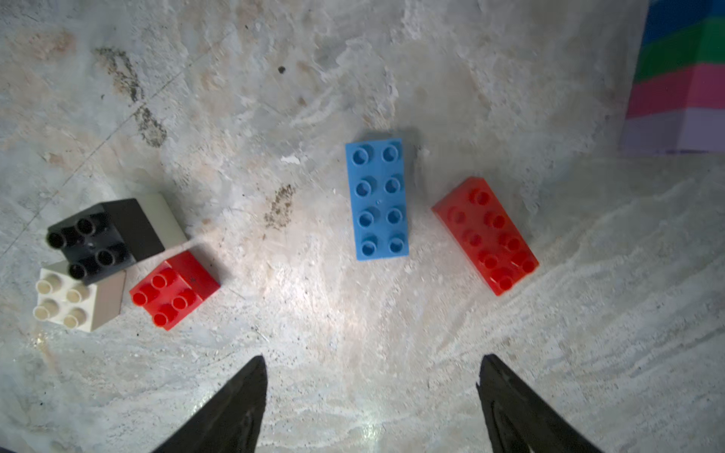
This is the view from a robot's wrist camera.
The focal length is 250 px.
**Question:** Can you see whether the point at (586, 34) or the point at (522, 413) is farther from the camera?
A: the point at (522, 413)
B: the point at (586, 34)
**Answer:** B

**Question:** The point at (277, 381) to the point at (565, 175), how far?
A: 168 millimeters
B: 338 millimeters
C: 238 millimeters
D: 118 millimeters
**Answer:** C

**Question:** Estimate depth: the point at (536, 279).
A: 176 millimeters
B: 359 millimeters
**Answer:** A

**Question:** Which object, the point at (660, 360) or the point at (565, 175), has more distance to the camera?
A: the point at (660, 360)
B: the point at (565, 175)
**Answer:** A

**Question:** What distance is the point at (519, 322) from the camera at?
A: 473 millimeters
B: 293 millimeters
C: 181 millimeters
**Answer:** C

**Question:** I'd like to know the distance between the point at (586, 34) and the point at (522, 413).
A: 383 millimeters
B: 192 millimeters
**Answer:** B

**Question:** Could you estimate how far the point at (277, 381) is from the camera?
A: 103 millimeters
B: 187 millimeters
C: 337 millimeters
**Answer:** B

